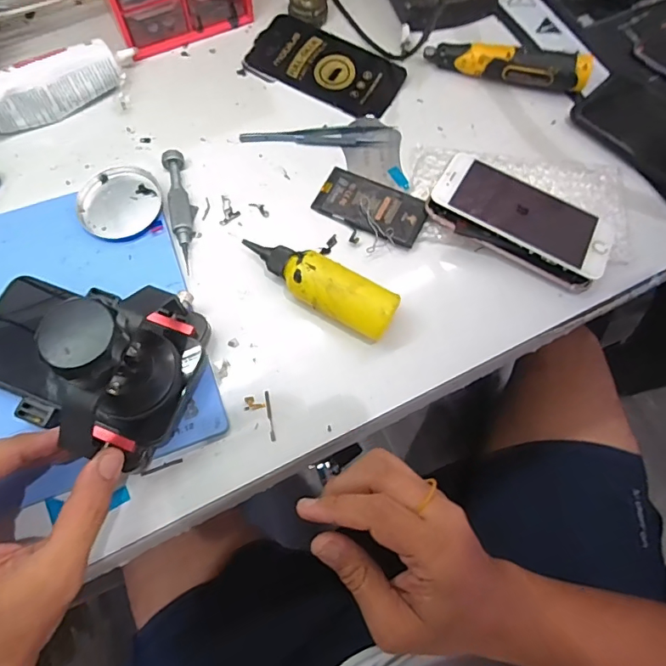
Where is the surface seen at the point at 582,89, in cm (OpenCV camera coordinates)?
(22.4, -22.0, 42.9)

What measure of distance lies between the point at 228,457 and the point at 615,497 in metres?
0.406

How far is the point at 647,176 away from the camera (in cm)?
40.5

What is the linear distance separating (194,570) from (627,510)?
17.09 inches

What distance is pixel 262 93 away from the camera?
423 millimetres

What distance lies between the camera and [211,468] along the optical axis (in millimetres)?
319

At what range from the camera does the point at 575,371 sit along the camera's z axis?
0.567 meters

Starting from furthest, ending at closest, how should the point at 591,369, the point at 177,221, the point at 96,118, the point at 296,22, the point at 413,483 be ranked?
the point at 591,369 > the point at 296,22 > the point at 96,118 > the point at 177,221 > the point at 413,483

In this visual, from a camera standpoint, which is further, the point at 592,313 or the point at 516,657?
the point at 592,313

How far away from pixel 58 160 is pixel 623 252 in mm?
465

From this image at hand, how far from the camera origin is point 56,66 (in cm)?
37.9

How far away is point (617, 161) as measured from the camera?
1.323 feet

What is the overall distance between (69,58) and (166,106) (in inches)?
3.23

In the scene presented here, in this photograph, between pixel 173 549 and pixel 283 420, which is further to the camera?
pixel 173 549

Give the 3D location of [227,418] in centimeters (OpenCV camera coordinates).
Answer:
(-7.2, 5.8, 32.9)

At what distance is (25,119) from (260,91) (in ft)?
0.656

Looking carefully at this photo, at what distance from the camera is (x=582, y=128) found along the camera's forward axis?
417mm

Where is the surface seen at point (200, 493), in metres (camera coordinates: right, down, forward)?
(-0.086, 0.103, 0.315)

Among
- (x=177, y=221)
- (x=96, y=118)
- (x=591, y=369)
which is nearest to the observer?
(x=177, y=221)

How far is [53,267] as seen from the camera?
350 mm

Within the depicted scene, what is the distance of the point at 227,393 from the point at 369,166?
220mm

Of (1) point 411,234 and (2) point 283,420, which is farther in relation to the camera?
(1) point 411,234

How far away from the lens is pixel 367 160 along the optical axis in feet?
1.322
